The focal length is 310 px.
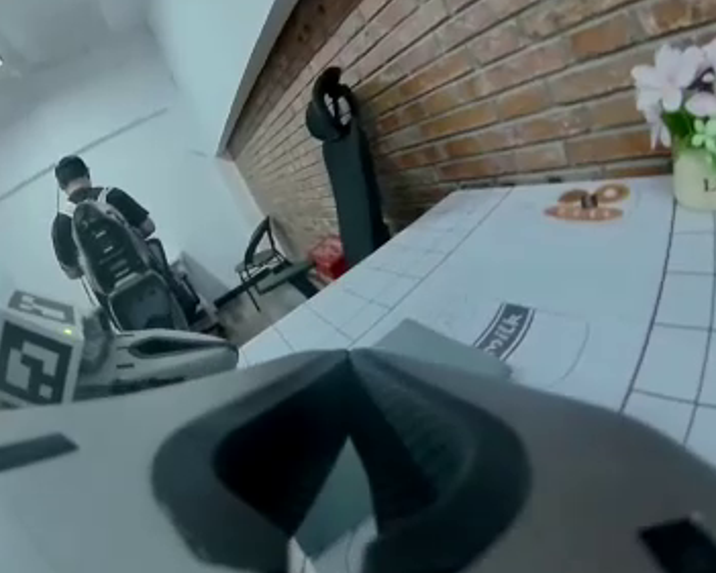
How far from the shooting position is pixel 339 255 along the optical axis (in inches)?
53.94

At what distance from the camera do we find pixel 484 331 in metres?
0.329

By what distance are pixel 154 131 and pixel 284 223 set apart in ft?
5.678

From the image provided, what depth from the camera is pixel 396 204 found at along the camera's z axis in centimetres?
103.2

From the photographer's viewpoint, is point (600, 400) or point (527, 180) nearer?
point (600, 400)

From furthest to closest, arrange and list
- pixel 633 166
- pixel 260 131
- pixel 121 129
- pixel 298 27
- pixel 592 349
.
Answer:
1. pixel 121 129
2. pixel 260 131
3. pixel 298 27
4. pixel 633 166
5. pixel 592 349

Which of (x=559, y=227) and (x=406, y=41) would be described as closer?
(x=559, y=227)

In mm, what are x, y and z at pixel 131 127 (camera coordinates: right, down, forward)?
(-2283, -1440, 2319)

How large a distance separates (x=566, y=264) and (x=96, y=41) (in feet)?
13.469

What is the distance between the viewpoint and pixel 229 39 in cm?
91.7

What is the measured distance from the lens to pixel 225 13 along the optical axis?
2.643 ft

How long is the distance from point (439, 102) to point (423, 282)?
449 millimetres

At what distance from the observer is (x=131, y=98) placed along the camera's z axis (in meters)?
2.237

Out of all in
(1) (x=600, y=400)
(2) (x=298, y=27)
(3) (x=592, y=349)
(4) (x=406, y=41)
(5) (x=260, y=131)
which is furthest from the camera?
(5) (x=260, y=131)

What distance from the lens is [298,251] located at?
2669 mm

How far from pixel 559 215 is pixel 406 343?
301 mm

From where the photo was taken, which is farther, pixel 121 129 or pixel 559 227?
pixel 121 129

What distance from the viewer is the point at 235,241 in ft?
10.049

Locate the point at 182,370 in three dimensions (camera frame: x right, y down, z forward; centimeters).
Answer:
(-14.1, 7.5, 23.8)

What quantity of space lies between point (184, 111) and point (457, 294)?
334.5 cm

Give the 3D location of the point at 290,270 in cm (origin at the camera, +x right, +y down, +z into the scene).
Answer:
(-26.6, -5.9, 121.0)

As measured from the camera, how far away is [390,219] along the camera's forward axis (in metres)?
1.118

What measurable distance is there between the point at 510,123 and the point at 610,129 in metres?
0.197
